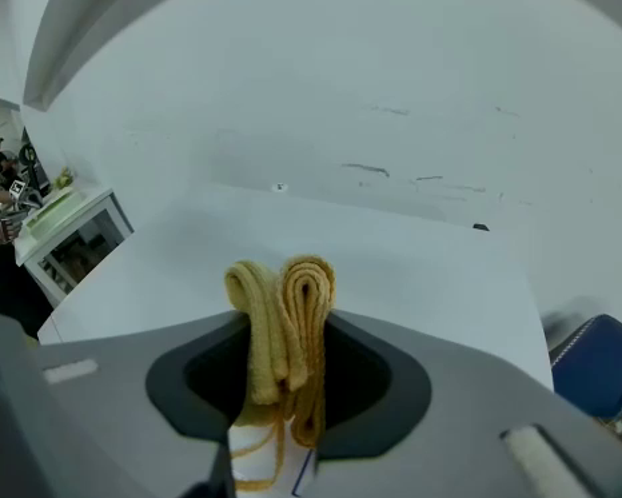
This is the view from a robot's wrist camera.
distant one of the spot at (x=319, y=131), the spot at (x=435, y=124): spot at (x=319, y=131)
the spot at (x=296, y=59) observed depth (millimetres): 214
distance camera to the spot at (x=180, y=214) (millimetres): 228
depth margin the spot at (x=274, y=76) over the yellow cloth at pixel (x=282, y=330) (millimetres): 148
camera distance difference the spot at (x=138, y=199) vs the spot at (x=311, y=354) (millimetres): 569
